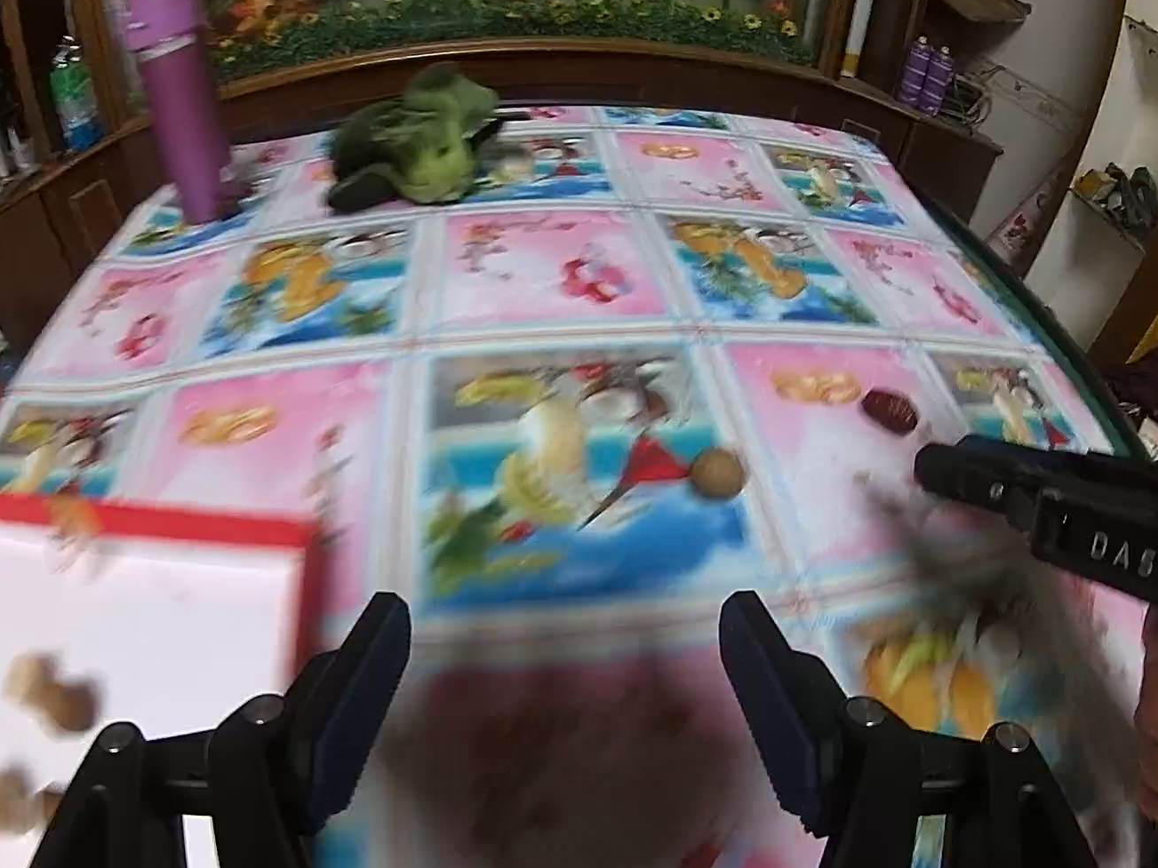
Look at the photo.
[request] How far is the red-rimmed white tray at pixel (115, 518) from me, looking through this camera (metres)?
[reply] 0.159
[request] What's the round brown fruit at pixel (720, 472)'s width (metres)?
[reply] 0.021
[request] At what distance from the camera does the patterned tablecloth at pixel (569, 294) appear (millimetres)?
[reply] 283
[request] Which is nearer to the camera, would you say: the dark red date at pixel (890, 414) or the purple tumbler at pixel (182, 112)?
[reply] dark red date
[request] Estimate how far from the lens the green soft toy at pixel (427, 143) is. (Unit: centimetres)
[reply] 30.6
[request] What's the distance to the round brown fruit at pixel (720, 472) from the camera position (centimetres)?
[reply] 20.0
